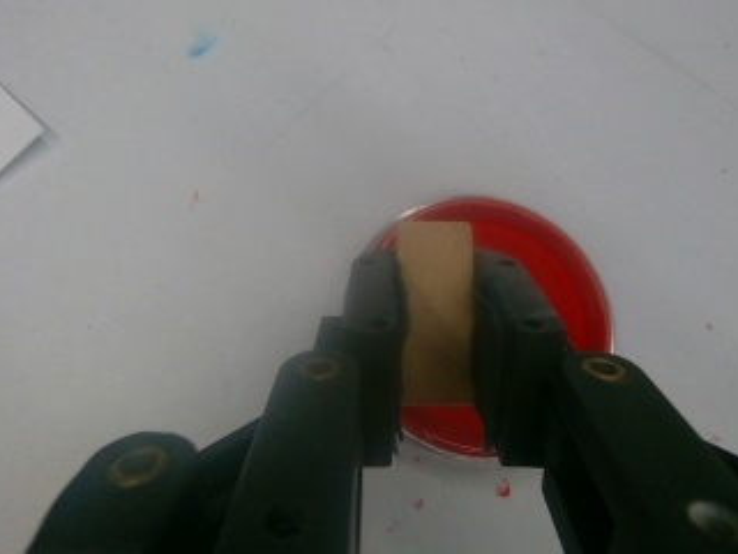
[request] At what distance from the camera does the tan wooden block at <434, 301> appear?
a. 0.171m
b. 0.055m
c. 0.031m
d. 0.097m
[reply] d.
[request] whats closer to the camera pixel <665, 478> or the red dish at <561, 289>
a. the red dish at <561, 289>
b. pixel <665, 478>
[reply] b.
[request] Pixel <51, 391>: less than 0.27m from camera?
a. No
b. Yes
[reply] b.
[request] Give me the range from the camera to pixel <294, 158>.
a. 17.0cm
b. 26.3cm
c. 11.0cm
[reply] a.
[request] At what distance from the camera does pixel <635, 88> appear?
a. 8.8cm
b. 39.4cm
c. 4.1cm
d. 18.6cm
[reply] d.
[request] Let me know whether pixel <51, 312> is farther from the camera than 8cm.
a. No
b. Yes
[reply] b.
